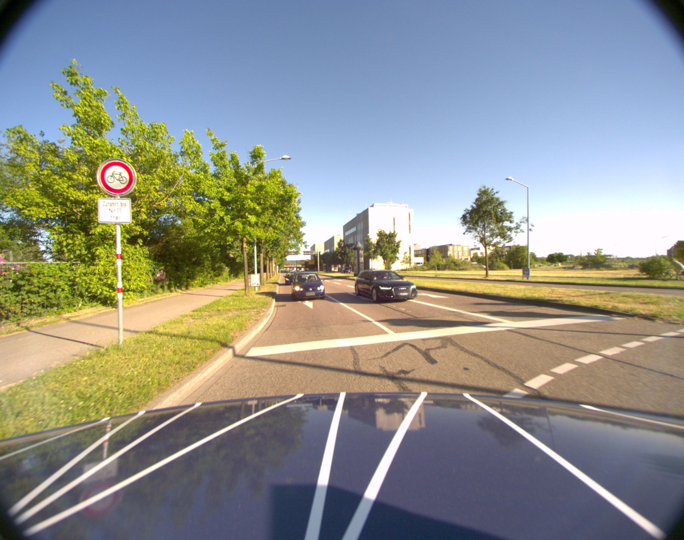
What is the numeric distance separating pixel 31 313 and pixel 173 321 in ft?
16.1

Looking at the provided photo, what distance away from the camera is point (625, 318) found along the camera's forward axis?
626cm

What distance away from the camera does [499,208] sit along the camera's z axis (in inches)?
1070

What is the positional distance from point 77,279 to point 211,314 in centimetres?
494

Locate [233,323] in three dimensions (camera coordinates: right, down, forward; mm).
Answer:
(-3233, 1505, 7092)

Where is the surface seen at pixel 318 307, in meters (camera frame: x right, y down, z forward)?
(-1.12, 1.55, 10.90)

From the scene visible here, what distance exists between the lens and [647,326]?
574 centimetres

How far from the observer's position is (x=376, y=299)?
11143mm

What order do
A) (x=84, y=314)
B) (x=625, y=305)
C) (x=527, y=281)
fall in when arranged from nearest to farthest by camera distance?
(x=625, y=305) → (x=84, y=314) → (x=527, y=281)

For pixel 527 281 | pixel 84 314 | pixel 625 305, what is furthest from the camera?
pixel 527 281

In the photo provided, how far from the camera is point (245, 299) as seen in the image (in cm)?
1298

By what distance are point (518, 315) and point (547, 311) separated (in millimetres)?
1278

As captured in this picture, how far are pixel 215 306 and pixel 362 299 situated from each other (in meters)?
6.97

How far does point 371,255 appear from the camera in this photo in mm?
64719

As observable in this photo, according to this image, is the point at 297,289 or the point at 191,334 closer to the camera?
the point at 191,334

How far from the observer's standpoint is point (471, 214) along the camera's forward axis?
28.1m

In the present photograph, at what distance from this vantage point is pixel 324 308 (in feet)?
33.9

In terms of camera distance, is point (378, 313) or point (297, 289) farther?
point (297, 289)

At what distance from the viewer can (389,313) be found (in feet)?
28.8

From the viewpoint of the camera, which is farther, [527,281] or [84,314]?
[527,281]

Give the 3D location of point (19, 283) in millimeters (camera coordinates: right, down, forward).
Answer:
(-10046, 328, 7463)

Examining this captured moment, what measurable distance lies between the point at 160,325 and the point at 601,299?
49.9 ft

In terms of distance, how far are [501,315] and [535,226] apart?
81.4 feet
